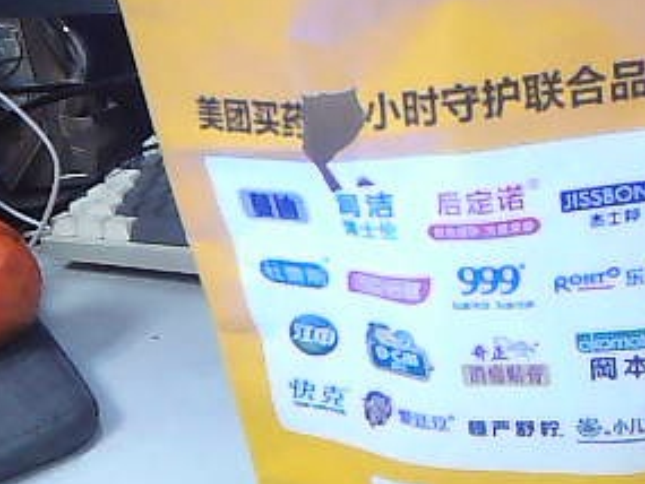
Out of the point at (x=528, y=433) and the point at (x=499, y=59), which one is the farther away?

The point at (x=528, y=433)

Say the depth of the point at (x=408, y=66).

About 224 mm

How far is the point at (x=632, y=396) from me, looking through this camera?

About 242 mm

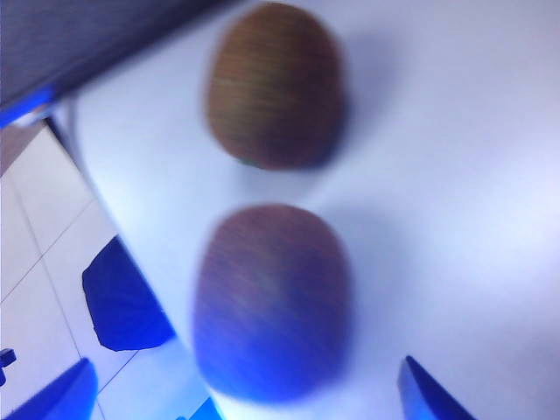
Out of the point at (x=447, y=313) and the point at (x=89, y=242), which one is the farther away?

The point at (x=89, y=242)

Say the depth of the point at (x=344, y=374).

About 156 mm

How far is the point at (x=324, y=223) from me, looking through this camera?

About 151 mm

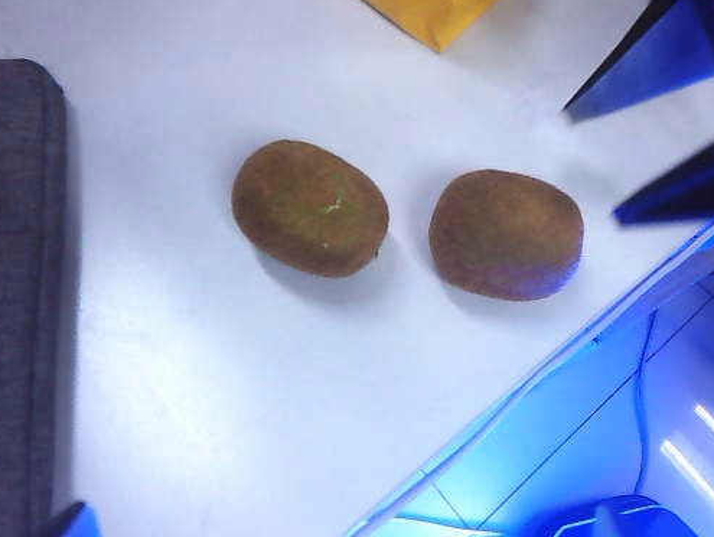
Out of the point at (x=645, y=389) and the point at (x=163, y=391), which one is the farther away?

The point at (x=645, y=389)

Say the depth of the point at (x=390, y=426).

About 290 mm

How far is the point at (x=232, y=508) from me, looking through this camera?

About 274 mm

